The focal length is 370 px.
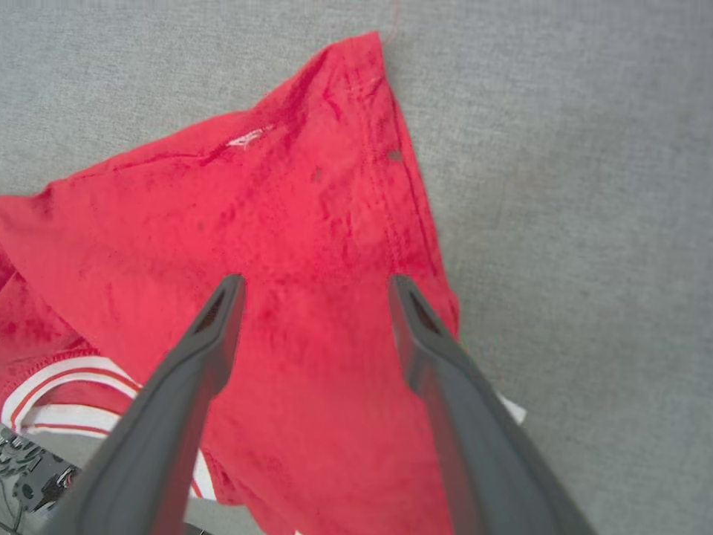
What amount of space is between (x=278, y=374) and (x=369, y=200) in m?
0.102

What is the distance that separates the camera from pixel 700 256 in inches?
6.77

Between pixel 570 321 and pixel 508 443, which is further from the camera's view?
pixel 570 321

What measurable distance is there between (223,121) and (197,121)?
2.4 centimetres

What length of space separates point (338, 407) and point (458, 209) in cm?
11.5

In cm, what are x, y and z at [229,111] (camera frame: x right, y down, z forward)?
(-7.0, -8.6, 19.0)

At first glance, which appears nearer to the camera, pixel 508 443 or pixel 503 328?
pixel 508 443

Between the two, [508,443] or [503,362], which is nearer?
[508,443]

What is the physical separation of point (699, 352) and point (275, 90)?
9.17 inches

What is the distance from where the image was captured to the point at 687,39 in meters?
0.168

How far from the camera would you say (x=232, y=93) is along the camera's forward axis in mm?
190

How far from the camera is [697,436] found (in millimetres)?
180

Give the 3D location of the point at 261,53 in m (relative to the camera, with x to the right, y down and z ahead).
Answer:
(-0.052, -0.115, 0.187)

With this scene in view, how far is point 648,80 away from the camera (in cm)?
17.0

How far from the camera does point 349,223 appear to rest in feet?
0.599

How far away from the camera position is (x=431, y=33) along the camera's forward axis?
0.584 ft

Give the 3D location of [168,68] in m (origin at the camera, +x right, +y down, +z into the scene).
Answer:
(-0.108, -0.116, 0.194)

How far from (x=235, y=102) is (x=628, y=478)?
0.276 metres

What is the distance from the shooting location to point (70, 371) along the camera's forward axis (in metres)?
0.204

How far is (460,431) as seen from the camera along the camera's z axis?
68mm
